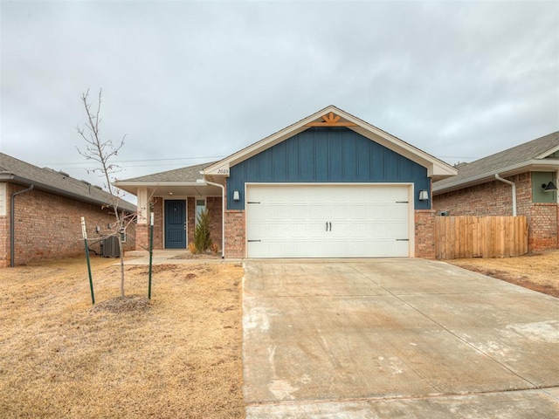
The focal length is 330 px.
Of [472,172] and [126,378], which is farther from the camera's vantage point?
[472,172]

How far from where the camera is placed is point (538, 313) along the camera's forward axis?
483cm

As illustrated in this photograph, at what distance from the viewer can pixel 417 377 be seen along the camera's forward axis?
3076mm

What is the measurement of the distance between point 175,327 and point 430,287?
4680mm

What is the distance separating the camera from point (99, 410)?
8.18ft

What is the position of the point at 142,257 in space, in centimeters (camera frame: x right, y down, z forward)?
(-433, 154, 1038)

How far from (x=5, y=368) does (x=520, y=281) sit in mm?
8500

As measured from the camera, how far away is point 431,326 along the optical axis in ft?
14.3

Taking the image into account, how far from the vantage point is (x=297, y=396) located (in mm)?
2758

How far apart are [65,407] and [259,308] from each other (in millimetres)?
2853

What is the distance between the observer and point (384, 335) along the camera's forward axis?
407 centimetres

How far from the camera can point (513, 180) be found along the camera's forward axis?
11.7 metres

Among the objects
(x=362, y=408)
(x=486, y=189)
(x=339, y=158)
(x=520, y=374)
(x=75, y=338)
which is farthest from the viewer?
(x=486, y=189)

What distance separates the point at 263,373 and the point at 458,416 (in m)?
1.66

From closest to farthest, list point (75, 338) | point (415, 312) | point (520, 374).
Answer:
point (520, 374), point (75, 338), point (415, 312)

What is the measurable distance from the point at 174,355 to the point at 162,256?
7969mm

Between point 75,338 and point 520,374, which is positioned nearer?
point 520,374

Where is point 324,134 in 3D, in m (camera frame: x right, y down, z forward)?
(1.33, -2.21, 9.68)

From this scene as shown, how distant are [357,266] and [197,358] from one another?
5.43m

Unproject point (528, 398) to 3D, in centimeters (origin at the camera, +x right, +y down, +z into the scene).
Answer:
(208, 158, 274)

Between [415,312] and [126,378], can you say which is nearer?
[126,378]

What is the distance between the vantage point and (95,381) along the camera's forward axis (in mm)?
2920

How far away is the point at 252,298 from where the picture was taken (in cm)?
553
